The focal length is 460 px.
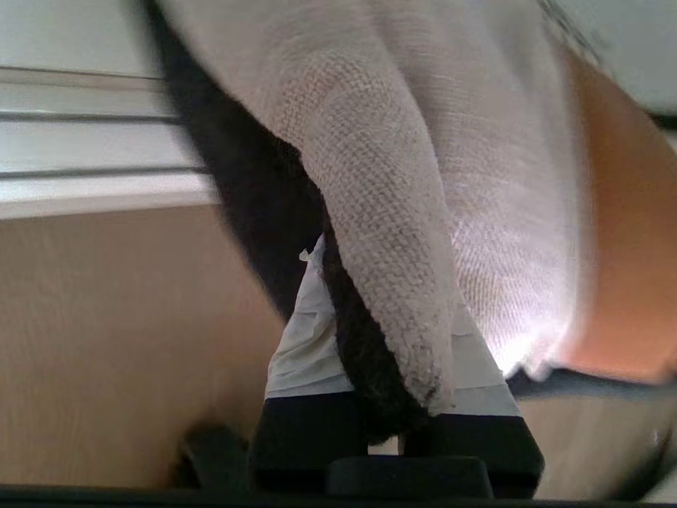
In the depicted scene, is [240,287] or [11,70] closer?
[11,70]

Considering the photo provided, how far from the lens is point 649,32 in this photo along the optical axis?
43.4cm

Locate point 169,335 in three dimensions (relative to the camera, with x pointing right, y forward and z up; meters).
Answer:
(-0.184, 0.497, -0.089)

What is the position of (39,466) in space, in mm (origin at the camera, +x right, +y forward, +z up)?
(-302, 453, -215)

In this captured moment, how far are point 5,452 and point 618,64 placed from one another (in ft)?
2.319

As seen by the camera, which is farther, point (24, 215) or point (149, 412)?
point (149, 412)

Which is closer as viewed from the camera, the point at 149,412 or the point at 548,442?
the point at 149,412

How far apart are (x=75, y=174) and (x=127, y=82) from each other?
75mm

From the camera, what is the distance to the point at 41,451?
451 mm

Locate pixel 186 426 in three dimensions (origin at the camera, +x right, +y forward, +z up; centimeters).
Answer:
(-18.1, 54.1, -20.6)

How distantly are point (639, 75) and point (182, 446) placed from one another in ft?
2.066

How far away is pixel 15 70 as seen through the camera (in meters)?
0.274

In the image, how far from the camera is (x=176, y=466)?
0.543 meters

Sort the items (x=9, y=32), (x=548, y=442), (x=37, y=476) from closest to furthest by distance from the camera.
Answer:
(x=9, y=32) < (x=37, y=476) < (x=548, y=442)

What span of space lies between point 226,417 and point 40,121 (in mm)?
404

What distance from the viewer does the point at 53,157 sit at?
30.9 centimetres

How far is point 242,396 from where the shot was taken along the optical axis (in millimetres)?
575

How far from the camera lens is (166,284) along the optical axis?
0.467m

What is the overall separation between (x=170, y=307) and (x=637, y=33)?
21.15 inches

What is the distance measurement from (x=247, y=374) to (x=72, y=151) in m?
0.347

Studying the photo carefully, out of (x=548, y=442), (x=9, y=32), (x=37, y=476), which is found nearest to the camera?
(x=9, y=32)

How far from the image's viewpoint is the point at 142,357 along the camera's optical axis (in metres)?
0.486

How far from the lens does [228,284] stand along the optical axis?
0.519m
